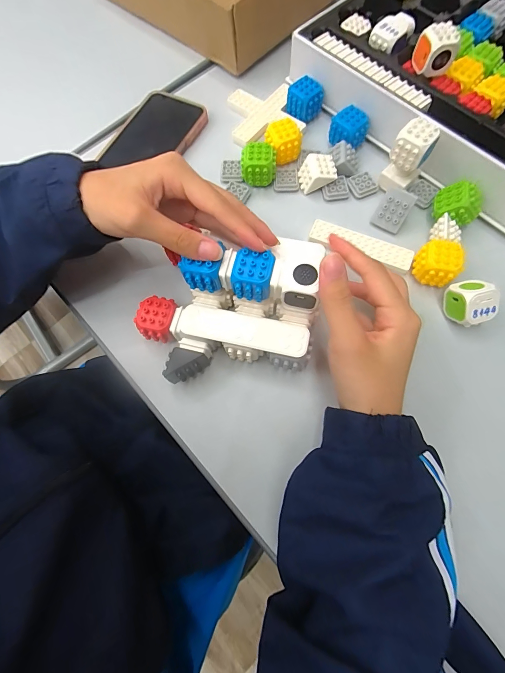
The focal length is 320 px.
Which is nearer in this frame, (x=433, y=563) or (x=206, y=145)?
(x=433, y=563)

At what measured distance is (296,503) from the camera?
0.701 ft

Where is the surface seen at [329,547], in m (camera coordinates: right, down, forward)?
(0.049, 0.133, 0.199)

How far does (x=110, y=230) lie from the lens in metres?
0.231

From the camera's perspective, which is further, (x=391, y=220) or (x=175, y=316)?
(x=391, y=220)

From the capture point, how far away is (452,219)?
1.003 ft

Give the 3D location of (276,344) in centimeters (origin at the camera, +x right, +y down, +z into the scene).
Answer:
(2.0, 0.6, 25.7)

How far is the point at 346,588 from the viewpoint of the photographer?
18.7 cm

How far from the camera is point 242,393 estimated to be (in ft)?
0.947

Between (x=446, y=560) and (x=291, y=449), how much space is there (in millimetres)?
125

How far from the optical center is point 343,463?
0.207m

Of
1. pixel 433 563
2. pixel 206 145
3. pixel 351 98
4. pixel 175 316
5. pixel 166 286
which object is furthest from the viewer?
pixel 206 145

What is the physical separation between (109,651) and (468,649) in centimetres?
23.4

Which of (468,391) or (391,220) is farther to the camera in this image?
(391,220)

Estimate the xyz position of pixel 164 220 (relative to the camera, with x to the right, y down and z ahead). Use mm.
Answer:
(-62, -82, 224)

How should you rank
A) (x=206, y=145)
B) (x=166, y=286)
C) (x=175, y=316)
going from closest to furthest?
(x=175, y=316) → (x=166, y=286) → (x=206, y=145)

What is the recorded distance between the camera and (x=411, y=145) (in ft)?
0.944

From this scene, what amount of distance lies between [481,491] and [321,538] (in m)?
0.158

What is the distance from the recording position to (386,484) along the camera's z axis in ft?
0.628

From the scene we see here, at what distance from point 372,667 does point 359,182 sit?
392 mm

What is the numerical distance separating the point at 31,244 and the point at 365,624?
0.336 m

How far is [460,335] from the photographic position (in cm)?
29.9

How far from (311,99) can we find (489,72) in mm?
195
